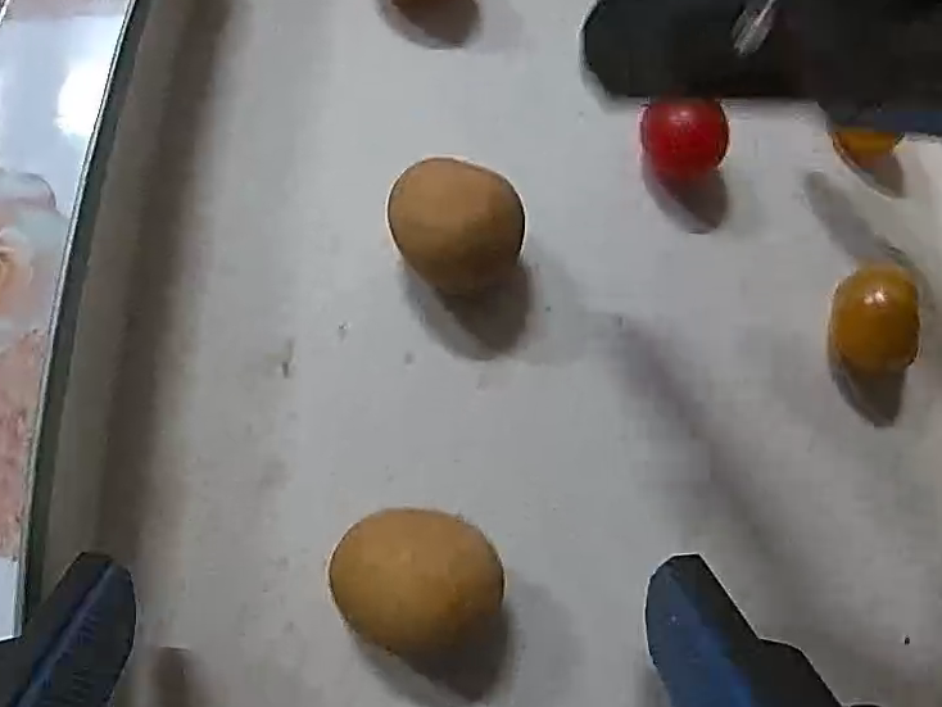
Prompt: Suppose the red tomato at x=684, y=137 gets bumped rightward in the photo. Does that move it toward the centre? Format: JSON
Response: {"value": "no"}

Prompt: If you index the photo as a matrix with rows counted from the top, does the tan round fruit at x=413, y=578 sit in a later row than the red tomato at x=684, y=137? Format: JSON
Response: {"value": "yes"}

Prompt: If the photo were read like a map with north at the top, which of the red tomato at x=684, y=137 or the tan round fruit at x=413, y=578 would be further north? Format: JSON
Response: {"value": "the red tomato"}

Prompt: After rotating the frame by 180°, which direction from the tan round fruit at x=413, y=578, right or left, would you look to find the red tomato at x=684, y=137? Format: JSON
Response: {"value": "left"}

